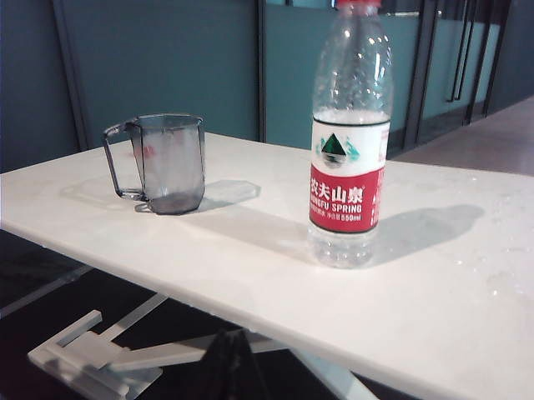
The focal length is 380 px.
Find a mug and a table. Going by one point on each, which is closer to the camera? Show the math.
Mug: at (168, 162), depth ≈ 40.4 cm
Table: at (467, 276), depth ≈ 32.4 cm
Depths: 32.4 < 40.4
Answer: table
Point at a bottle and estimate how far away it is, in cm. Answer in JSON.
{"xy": [350, 142], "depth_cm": 28.6}
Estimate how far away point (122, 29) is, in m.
1.420
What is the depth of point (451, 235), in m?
0.391
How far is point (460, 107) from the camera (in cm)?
417.0
